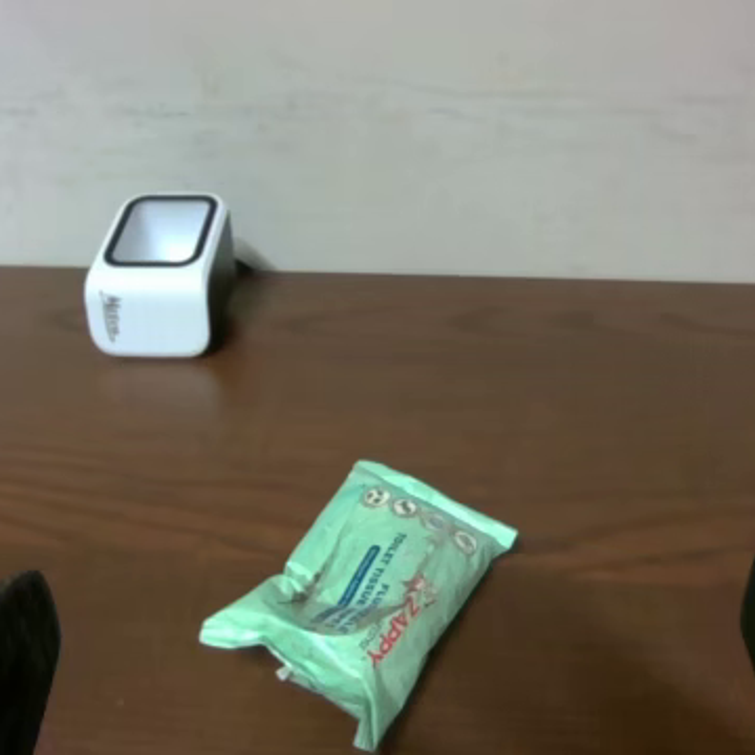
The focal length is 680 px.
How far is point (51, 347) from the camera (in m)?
0.512
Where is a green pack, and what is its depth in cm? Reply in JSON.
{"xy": [347, 617], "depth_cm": 25.7}
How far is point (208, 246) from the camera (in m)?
0.489
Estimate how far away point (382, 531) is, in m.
0.295
